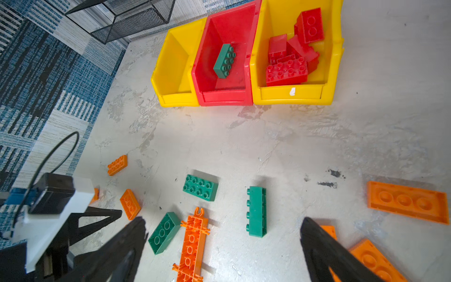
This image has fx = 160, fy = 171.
Is the statement 'the orange brick seen at column 129, row 202 is to the left of the gripper, as the camera sees it' true or false?

true

After swapping the orange brick seen at column 129, row 202 with the long green lego seen at column 256, row 214, is the long green lego seen at column 256, row 214 on the left or right side of the orange brick seen at column 129, row 202, as seen by the camera?

left

A laser rangefinder at the camera fires one pulse that strikes both the orange brick seen at column 129, row 202 and the long green lego seen at column 256, row 214. Does the reflection off the orange brick seen at column 129, row 202 come back later?

yes

